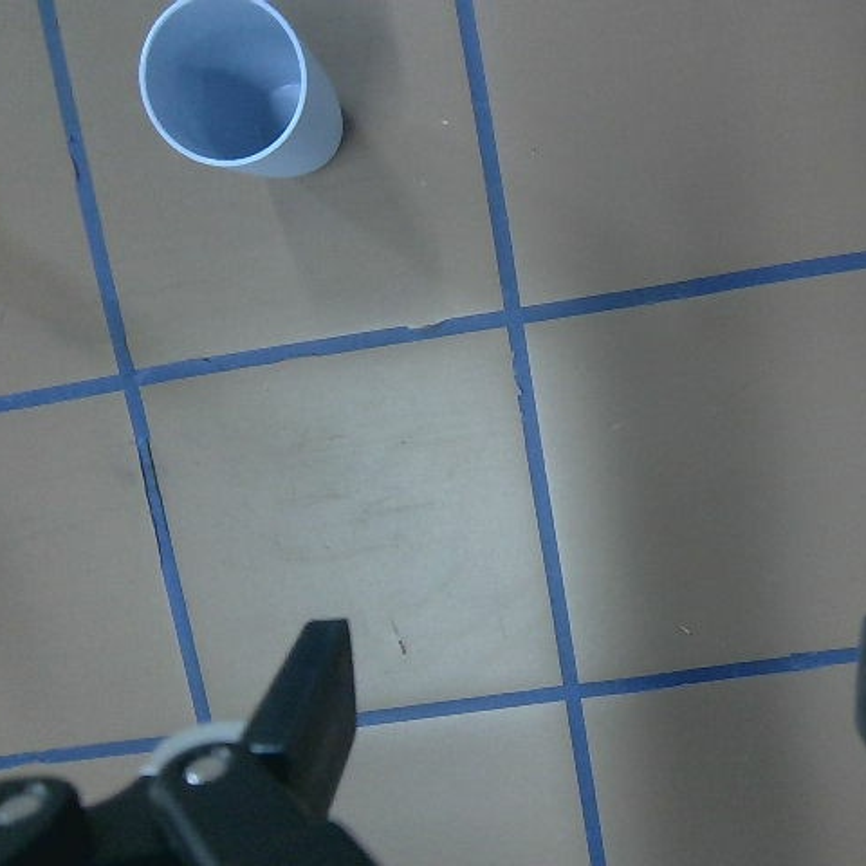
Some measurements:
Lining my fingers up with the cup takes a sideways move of 0.188 metres left.
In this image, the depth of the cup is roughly 0.458 metres.
